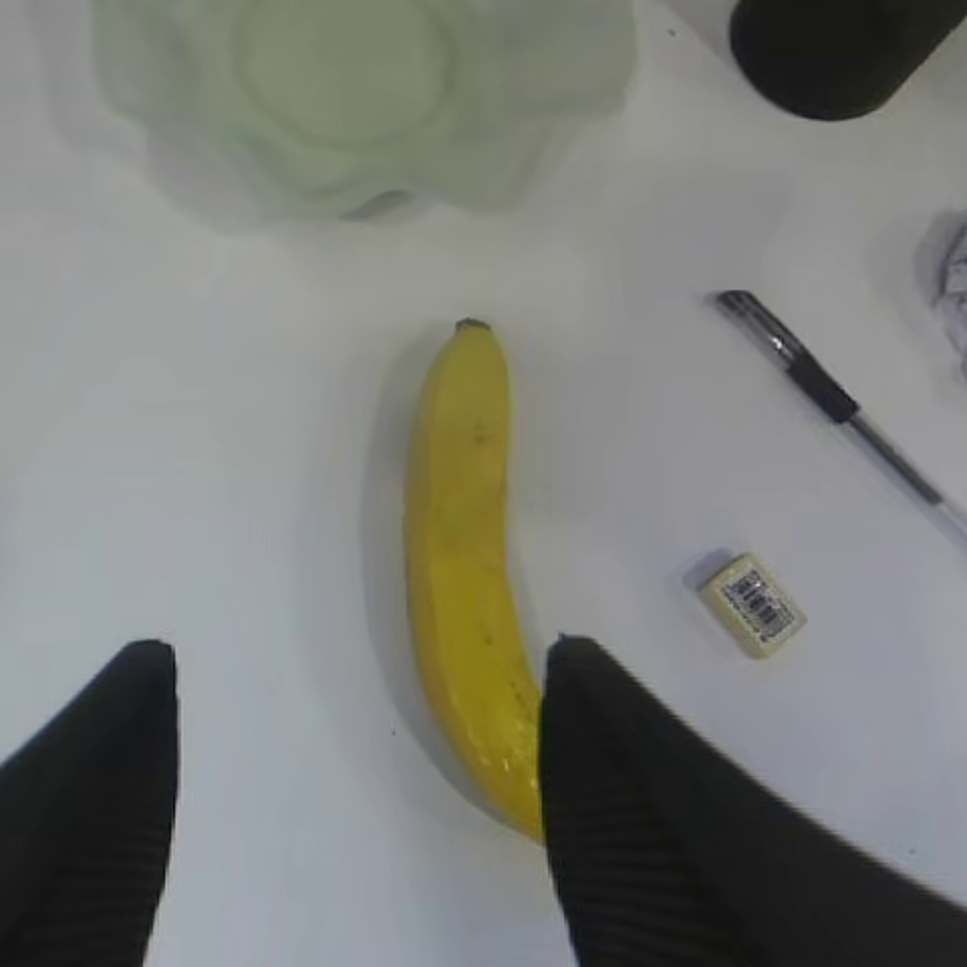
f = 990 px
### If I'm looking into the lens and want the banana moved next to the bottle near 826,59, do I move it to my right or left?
left

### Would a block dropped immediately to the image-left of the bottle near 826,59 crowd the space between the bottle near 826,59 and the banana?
yes

